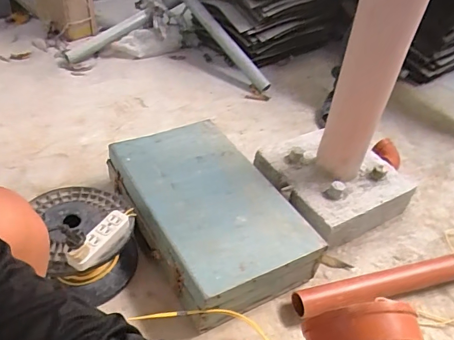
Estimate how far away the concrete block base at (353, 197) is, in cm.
105.6
